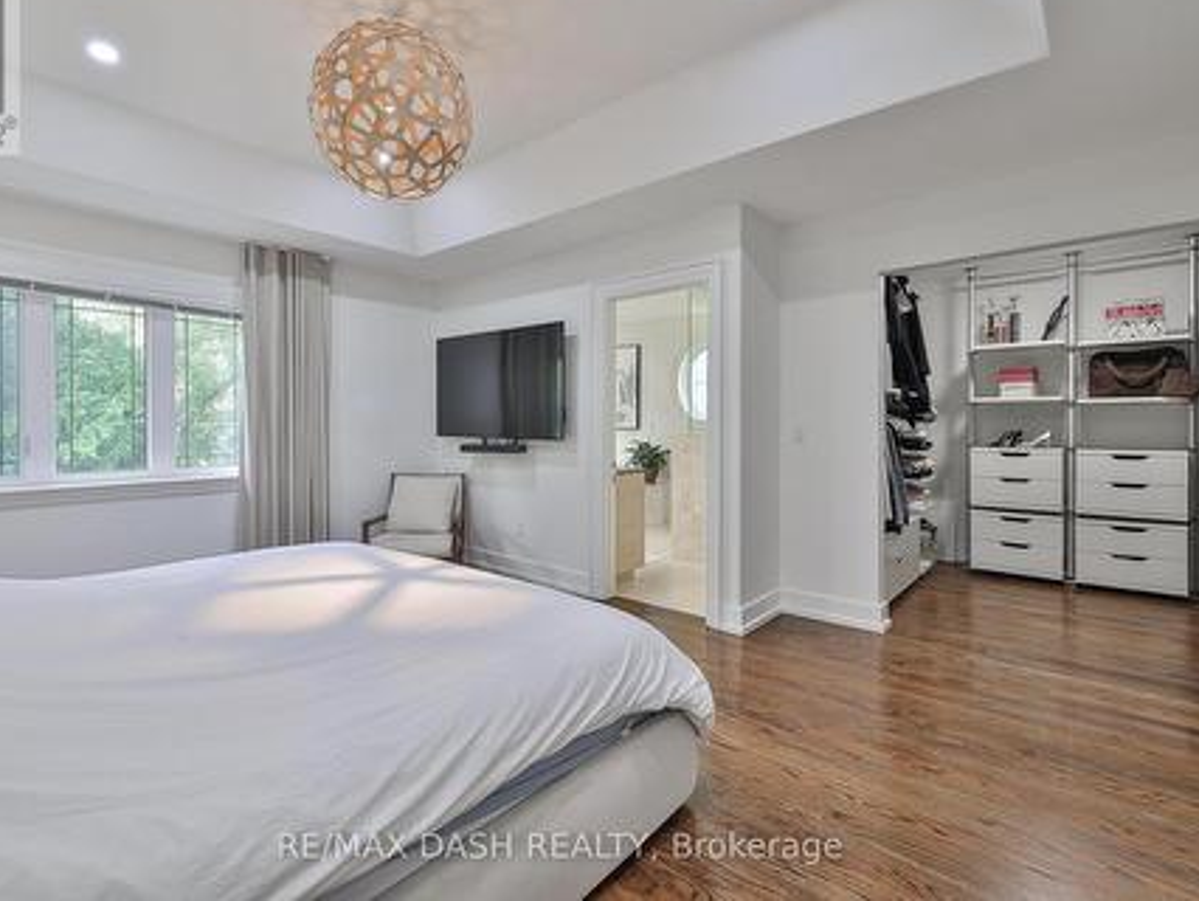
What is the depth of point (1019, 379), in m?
4.418
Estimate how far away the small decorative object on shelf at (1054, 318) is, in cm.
433.6
